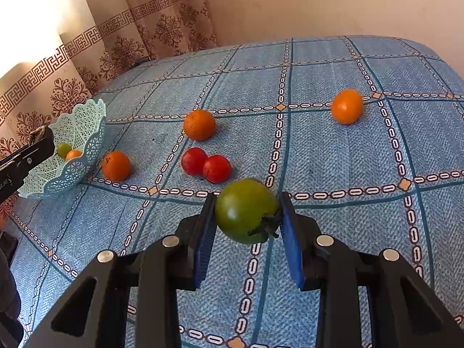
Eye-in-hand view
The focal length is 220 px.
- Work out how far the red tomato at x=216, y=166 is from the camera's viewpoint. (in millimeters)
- 208 mm
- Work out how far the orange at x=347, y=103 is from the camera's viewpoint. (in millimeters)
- 216 mm
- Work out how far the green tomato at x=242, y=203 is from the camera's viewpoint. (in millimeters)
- 100 mm
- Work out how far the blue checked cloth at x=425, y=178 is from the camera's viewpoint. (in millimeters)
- 152 mm
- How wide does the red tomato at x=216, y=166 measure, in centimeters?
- 2.7 cm
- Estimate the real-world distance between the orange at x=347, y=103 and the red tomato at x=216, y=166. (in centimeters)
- 14.8 cm
